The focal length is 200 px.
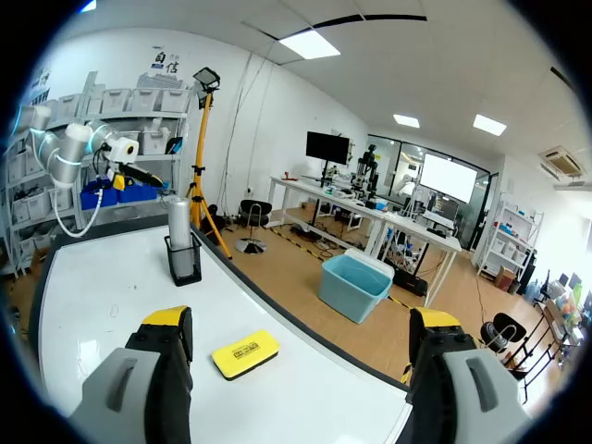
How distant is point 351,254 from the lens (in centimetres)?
177.1

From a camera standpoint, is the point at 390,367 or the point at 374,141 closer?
the point at 390,367

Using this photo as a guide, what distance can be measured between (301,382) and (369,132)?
20.980 ft

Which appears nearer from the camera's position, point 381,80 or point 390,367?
point 390,367

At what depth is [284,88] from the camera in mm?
2732

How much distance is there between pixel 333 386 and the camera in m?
0.235

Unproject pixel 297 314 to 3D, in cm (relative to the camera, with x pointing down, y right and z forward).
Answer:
(67.2, -2.8, 139.3)

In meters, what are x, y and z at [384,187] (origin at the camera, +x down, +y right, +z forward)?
(-1.189, 2.528, 5.464)

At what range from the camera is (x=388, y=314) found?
1494 millimetres

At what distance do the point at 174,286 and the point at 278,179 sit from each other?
218.7 cm

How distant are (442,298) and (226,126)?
11.798 feet

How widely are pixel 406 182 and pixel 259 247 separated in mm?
2231

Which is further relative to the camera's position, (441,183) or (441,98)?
(441,98)

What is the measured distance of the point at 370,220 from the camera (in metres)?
4.194

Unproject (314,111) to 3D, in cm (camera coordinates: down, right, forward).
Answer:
(-233.1, 28.3, 346.1)

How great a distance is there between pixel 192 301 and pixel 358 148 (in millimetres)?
5726

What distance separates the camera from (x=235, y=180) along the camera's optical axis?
275.6 centimetres

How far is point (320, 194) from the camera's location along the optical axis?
198.8cm

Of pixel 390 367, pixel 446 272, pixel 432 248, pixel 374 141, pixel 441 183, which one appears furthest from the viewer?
pixel 374 141

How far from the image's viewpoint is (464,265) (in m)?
2.826

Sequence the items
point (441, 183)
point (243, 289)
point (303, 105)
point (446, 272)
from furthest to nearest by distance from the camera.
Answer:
1. point (303, 105)
2. point (441, 183)
3. point (446, 272)
4. point (243, 289)

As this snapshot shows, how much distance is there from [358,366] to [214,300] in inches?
12.70

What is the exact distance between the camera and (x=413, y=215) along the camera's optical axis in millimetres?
2369
